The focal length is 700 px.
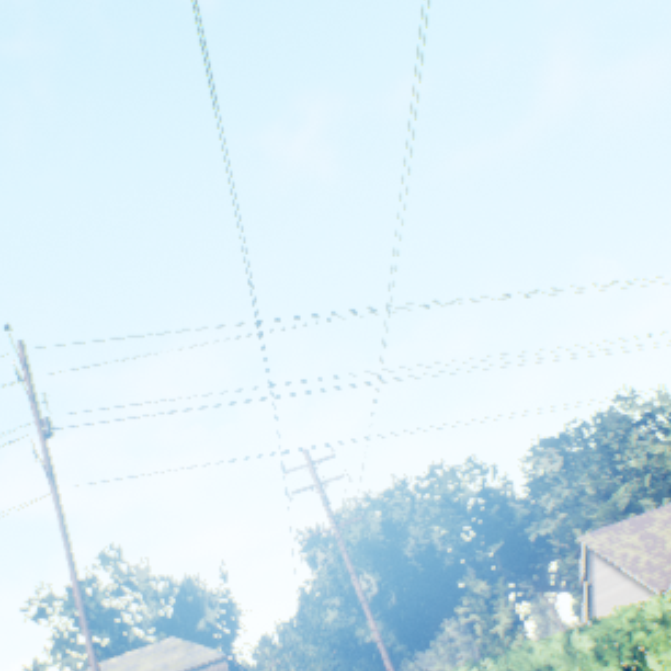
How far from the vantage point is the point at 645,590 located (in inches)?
1435

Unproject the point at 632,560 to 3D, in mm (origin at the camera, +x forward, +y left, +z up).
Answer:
(37465, -15642, -12401)

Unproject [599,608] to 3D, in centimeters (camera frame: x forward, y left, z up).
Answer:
(4180, -1577, -1691)

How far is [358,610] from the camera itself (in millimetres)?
72891

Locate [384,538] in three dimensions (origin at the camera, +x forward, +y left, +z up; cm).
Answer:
(7441, -509, -2277)

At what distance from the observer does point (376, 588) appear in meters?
65.6

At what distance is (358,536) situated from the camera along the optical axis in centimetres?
6884

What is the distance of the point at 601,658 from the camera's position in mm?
23712

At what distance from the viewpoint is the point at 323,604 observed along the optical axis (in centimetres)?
6837

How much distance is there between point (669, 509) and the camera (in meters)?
41.6

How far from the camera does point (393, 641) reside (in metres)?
64.5

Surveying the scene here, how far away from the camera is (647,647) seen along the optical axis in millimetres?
23826
